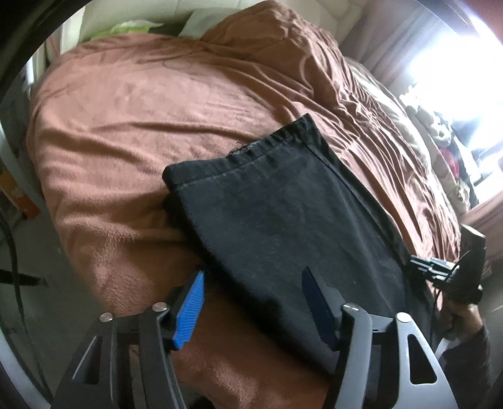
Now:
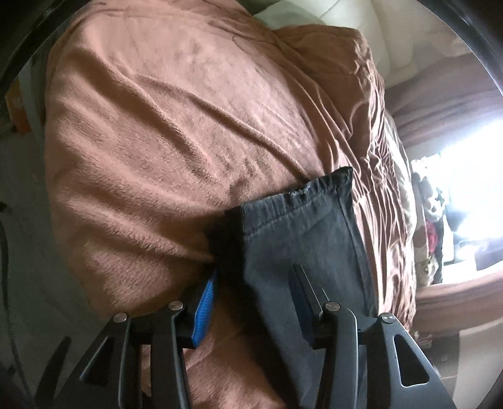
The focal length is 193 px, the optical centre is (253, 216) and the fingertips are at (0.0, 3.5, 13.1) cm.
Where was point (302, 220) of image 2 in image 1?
[255, 172]
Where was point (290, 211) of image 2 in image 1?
[236, 167]
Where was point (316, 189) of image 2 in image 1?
[270, 144]
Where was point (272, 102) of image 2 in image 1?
[213, 96]
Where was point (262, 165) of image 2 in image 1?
[209, 147]
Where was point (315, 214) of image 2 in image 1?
[273, 165]
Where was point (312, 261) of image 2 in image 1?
[282, 206]
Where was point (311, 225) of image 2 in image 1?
[269, 174]
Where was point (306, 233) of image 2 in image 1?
[265, 182]
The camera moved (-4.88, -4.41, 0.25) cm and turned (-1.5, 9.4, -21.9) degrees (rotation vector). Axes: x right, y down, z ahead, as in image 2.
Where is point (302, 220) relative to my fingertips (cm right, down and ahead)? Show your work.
Match in image 1: (255, 172)
Lens distortion: small
With the camera's turn undone = (255, 172) rotated by (1.5, -9.4, 21.9) degrees = (241, 165)
Shift in x = 241 - 302 = -61 px
Pixels from centre = 241 - 253 = -12 px
Depth = (focal length · move right - pixels from centre · move ahead) / shift = (193 · (-4.88) - (-12) · 0.25) / (-61) = (-941.84 - (-3)) / (-61) = -938.84 / (-61) = 15.4 cm
Right of the camera = (x - centre x) · depth / focal length = (302 - 253) · 15.4 / 193 = 3.9 cm
Down from the camera = (y - centre y) · depth / focal length = (220 - 216) · 15.4 / 193 = 0.3 cm
Offset = (right, down, depth) - fingertips = (3.9, 0.3, 15.4) - (0.0, 3.5, 13.1) = (3.9, -3.2, 2.3) cm
Between the fingers? no
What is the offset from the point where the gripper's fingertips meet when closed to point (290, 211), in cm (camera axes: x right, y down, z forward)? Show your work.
Match in image 1: (236, 167)
Lens distortion: small
With the camera's turn undone = (236, 167) rotated by (1.5, -9.4, 21.9) degrees = (225, 152)
Shift in x = 225 - 290 = -65 px
Pixels from centre = 225 - 253 = -28 px
Depth = (focal length · move right - pixels from centre · move ahead) / shift = (193 · (-4.88) - (-28) · 0.25) / (-65) = (-941.84 - (-7)) / (-65) = -934.84 / (-65) = 14.4 cm
Right of the camera = (x - centre x) · depth / focal length = (290 - 253) · 14.4 / 193 = 2.8 cm
Down from the camera = (y - centre y) · depth / focal length = (211 - 216) · 14.4 / 193 = -0.4 cm
Offset = (right, down, depth) - fingertips = (2.8, -0.4, 14.4) - (0.0, 3.5, 13.1) = (2.8, -3.9, 1.3) cm
Between the fingers? no
